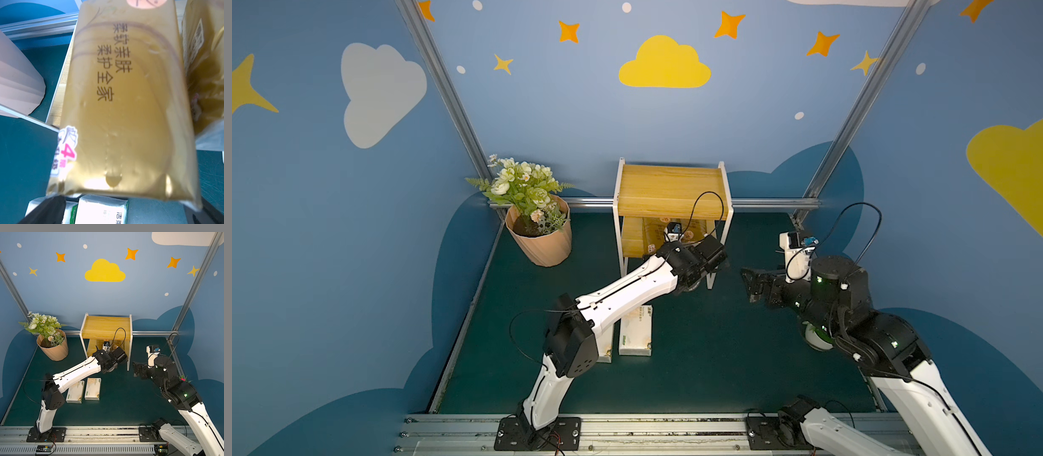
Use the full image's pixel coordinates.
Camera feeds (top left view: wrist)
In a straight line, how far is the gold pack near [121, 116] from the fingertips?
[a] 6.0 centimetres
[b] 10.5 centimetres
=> [a]
